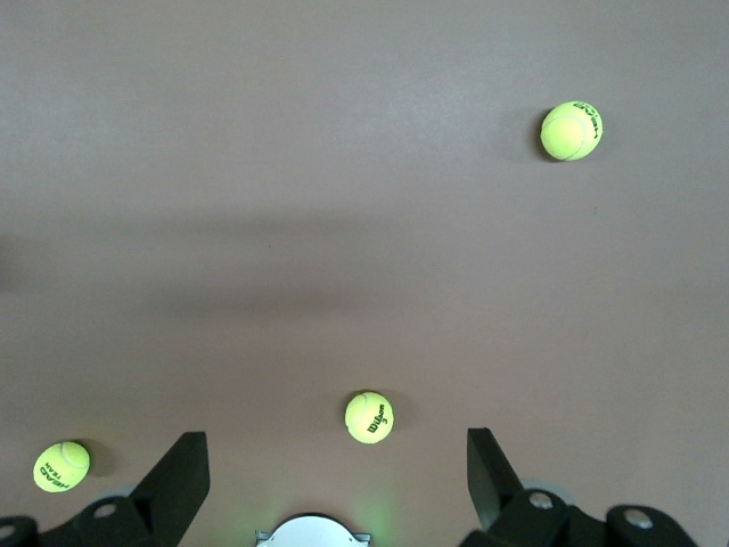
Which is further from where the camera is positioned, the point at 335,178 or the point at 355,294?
the point at 355,294

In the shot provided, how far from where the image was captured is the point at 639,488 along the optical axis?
690 millimetres

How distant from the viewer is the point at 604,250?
590mm

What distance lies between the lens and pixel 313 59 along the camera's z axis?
532 mm

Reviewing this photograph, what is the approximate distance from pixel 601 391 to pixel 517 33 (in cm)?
50.5

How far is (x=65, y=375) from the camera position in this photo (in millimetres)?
647

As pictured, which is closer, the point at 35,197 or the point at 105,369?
the point at 35,197

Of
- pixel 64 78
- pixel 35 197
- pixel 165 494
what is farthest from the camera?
pixel 35 197

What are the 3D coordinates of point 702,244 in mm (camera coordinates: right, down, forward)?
(450, -41, 586)

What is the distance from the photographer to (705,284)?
60.0cm

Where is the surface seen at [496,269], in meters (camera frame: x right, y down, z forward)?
(0.175, -0.008, 0.599)

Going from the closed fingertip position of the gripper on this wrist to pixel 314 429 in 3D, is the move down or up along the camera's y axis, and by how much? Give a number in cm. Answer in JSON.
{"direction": "down", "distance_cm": 17.3}

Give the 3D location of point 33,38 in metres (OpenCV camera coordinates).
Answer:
(-0.403, -0.286, 0.529)

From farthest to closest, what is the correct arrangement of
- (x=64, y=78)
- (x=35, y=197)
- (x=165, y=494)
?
(x=35, y=197), (x=64, y=78), (x=165, y=494)

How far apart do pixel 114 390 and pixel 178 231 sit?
26.9cm

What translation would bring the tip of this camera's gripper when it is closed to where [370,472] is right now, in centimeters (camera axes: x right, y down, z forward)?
(1.6, 24.9, 52.3)

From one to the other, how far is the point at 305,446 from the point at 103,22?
0.627 meters

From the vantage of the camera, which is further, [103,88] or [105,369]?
[105,369]

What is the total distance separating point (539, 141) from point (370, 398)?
40.7cm

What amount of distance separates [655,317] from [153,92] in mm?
733

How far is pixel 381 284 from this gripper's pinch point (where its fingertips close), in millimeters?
445

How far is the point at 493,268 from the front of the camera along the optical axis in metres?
0.598

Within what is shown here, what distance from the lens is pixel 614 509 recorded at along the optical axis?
98 mm

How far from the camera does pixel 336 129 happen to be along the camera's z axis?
0.553 metres

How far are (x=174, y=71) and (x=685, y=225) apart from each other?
0.685 m

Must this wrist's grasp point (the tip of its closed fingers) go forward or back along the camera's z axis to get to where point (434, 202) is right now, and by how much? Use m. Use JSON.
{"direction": "forward", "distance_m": 0.412}

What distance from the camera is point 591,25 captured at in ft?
1.701
